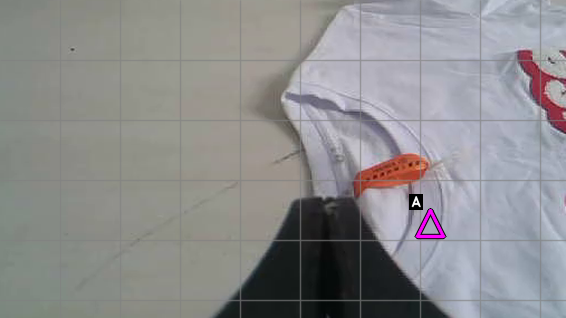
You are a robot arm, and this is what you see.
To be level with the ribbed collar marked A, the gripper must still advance 18.8 cm.
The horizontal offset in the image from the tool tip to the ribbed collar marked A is 6.9 cm right.
